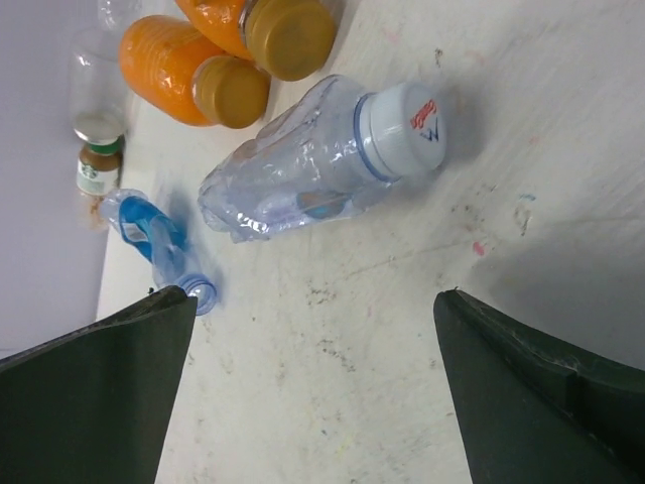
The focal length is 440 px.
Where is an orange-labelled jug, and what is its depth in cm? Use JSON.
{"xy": [276, 32], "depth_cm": 19.7}
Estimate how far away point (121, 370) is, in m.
0.10
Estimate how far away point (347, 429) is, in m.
0.23
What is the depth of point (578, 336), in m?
0.13
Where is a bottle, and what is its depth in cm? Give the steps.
Pixel: (305, 175)
Edge pixels: (290, 108), (353, 213)
Apparent size = √((353 - 290)² + (213 - 108)²) = 122 px
True size ≈ 5.2 cm
Depth = focal length × true size / apparent size = 440 × 5.2 / 122 = 18.8 cm
